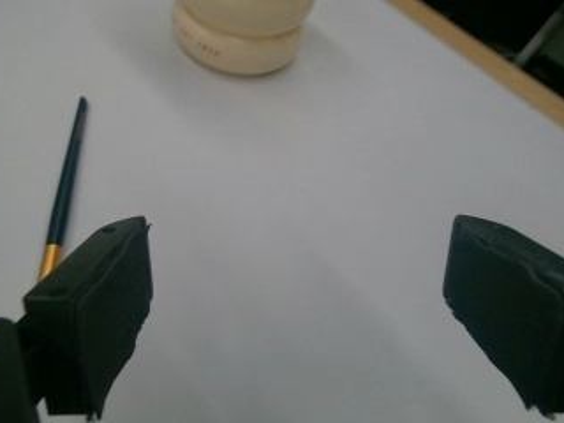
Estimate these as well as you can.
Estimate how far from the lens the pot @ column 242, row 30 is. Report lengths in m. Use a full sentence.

The distance from the camera to the pot @ column 242, row 30 is 0.256 m.

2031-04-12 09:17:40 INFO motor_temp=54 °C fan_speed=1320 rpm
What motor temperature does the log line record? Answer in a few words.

54 °C

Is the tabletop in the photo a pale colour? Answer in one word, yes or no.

Yes

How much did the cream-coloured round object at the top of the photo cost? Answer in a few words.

Can't tell from the photo.

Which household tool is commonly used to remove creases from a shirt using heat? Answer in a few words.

A clothes iron

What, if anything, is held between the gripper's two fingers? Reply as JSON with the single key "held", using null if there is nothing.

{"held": null}

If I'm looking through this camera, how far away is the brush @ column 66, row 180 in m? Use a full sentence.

The camera sees the brush @ column 66, row 180 at a depth of 0.201 m.

